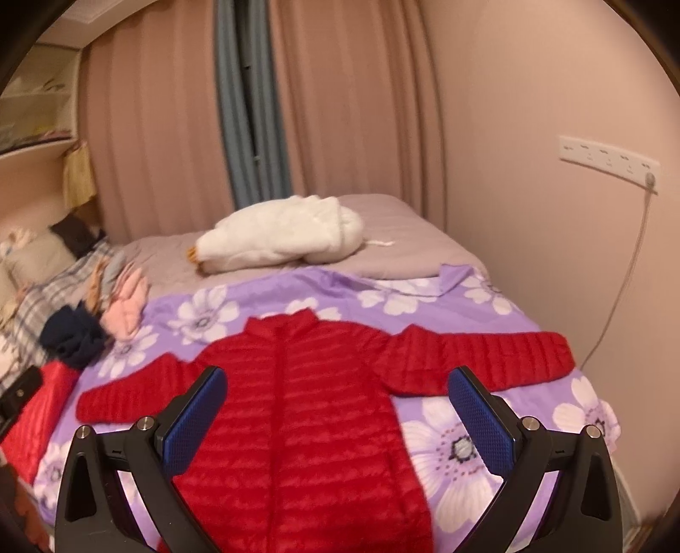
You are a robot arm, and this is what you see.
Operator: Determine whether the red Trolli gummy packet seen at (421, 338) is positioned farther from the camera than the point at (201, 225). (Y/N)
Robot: No red Trolli gummy packet in view
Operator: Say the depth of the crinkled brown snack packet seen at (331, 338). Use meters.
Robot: Not in view
Operator: Need the closer of the point at (200, 492) and the point at (375, 207) to the camera.
Robot: The point at (200, 492)
Operator: what is distance of the point at (258, 303) to the camera
Use meters.
Robot: 0.746 m
